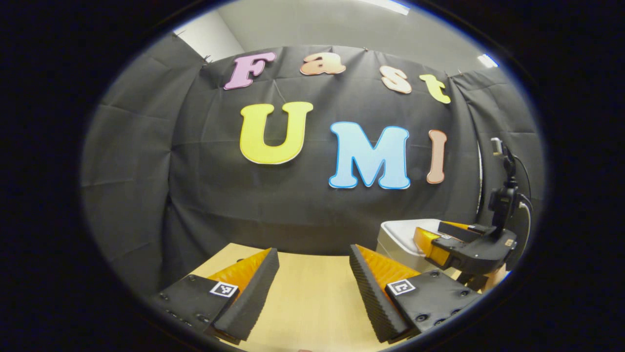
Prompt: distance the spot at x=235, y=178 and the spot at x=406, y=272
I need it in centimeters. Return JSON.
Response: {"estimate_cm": 76.7}

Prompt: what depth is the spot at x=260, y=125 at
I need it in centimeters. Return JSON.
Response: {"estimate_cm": 69.2}

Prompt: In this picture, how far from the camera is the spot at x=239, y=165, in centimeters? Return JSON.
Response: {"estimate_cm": 69.6}

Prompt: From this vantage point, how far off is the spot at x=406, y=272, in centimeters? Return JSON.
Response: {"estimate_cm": 8.1}

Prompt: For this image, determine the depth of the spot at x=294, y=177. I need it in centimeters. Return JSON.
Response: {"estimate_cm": 70.1}

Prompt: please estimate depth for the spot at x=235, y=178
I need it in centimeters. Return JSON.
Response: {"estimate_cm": 69.8}

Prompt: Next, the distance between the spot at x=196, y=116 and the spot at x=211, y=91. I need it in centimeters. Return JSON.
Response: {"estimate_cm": 21.3}

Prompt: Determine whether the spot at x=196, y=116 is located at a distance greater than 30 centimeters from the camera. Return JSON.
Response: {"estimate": true}

